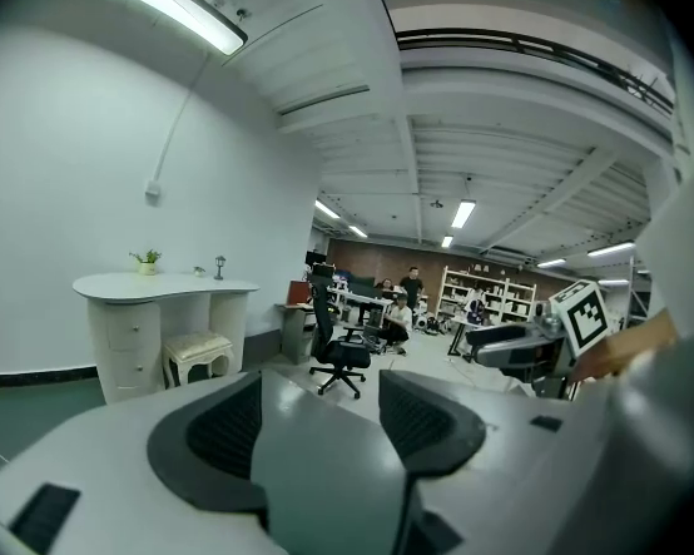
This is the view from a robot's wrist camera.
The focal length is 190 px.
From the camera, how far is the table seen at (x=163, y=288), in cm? Roughly 73.2 cm.
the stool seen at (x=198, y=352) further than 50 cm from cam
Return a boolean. True
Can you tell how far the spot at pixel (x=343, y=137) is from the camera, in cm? Depth: 209.1 cm.
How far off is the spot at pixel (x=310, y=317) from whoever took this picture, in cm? The camera is 231.6 cm from the spot at pixel (x=310, y=317).
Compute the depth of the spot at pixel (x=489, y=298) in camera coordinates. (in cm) Close to 548.6 cm.
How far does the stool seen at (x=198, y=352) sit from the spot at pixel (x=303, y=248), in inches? I'd say 78.9 in.
